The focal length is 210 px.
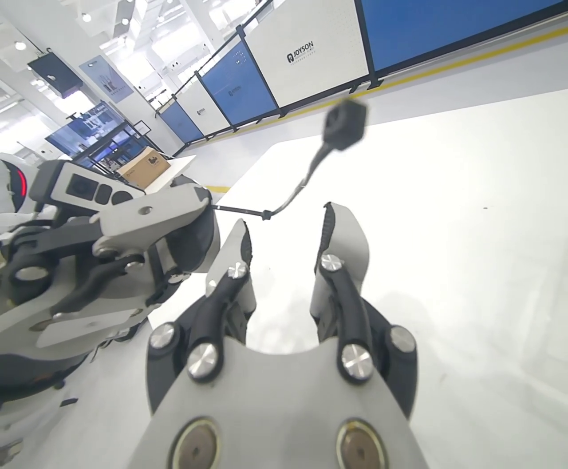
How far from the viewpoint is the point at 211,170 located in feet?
9.16

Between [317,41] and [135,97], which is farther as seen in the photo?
[135,97]

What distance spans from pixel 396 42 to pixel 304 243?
2.33 m

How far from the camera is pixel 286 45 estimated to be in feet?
7.20

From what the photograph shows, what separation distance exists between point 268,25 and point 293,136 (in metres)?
1.21

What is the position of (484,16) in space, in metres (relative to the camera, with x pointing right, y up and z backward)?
(1.394, 1.472, -1.408)

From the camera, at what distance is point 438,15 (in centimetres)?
151.1

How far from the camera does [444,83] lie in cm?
146.3

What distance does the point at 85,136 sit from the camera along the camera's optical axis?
3.65 metres

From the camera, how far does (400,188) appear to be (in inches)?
11.56

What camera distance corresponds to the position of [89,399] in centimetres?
136.5

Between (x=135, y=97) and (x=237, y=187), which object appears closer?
(x=237, y=187)

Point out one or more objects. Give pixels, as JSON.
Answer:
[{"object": "pinched zip tie", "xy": [241, 210]}]

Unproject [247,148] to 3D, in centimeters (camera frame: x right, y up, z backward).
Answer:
(-52.6, 100.6, -266.5)

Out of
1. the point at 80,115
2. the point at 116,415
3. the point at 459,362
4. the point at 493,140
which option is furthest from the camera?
the point at 80,115

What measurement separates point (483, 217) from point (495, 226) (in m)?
0.01

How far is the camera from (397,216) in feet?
0.88

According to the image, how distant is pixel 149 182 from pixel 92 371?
1.54 meters
